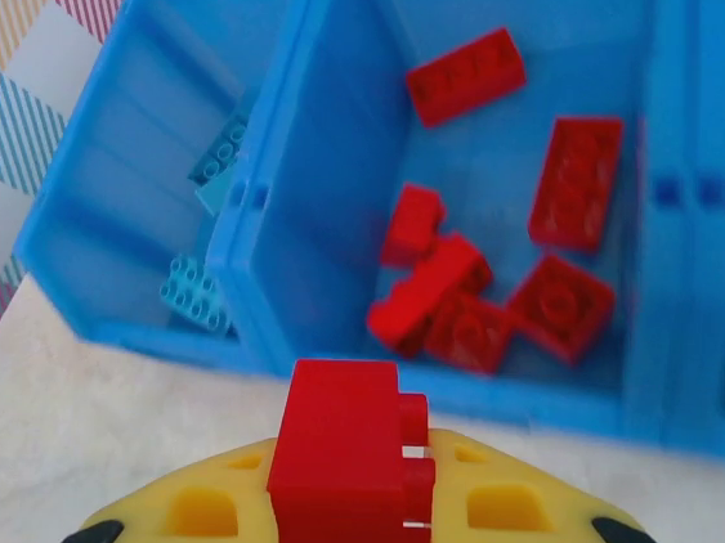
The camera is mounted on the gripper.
(1) What's the depth to the small red studded plastic brick at (349, 457) in centimeters? Number only.
Solution: 7.2
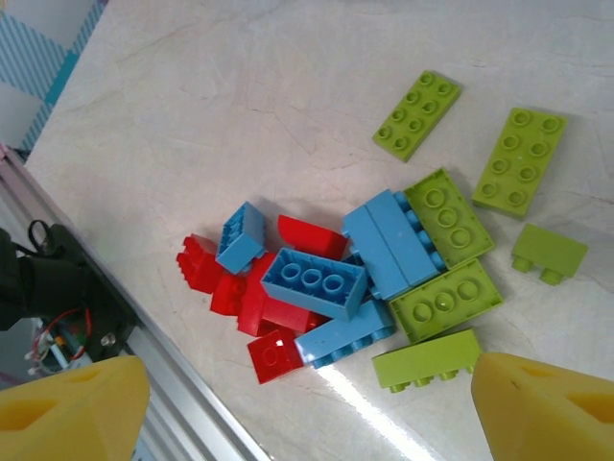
(2) What's the depth to the bricks at (312, 280) in centimeters? Number only.
Solution: 25.6
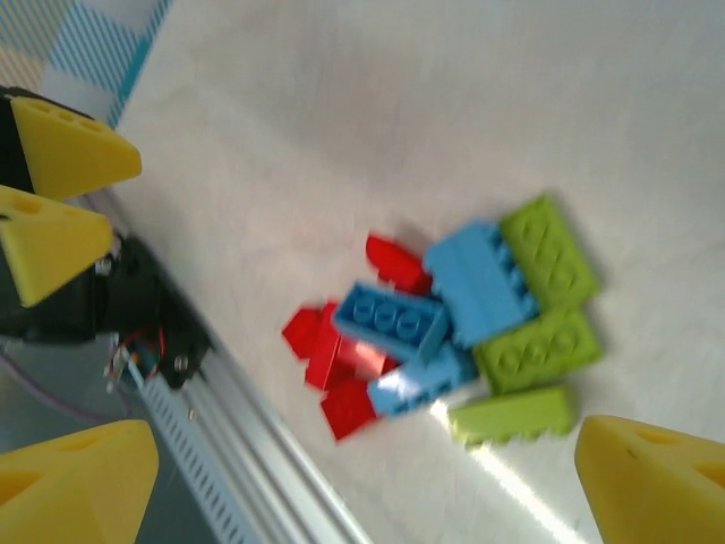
(3) What's the depth to the bricks at (453, 329) in centimeters? Number only.
Solution: 26.0
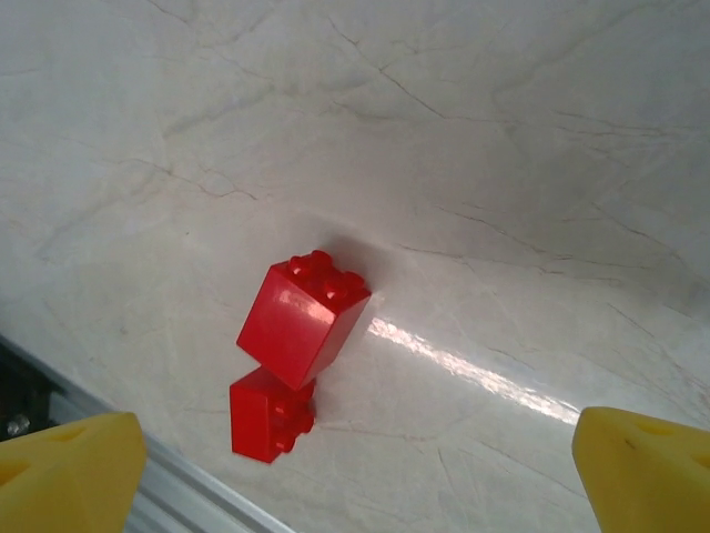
(4) What's the depth to pixel (145, 261) in centimeters? Number only.
Solution: 22.9
